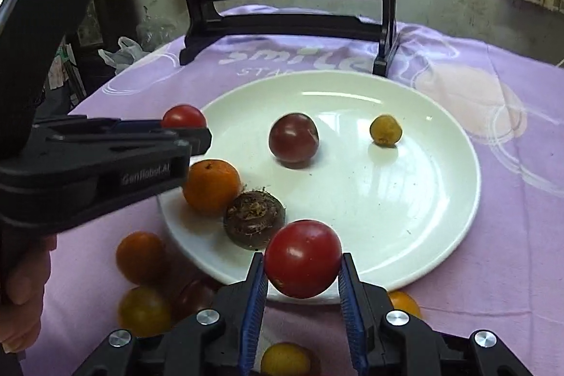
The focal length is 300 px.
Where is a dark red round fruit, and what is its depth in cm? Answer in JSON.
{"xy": [302, 257], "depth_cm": 10.2}
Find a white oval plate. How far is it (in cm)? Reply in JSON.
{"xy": [399, 207], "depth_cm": 21.4}
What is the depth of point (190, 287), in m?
0.16
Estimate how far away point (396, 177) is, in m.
0.23
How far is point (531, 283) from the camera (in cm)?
15.9
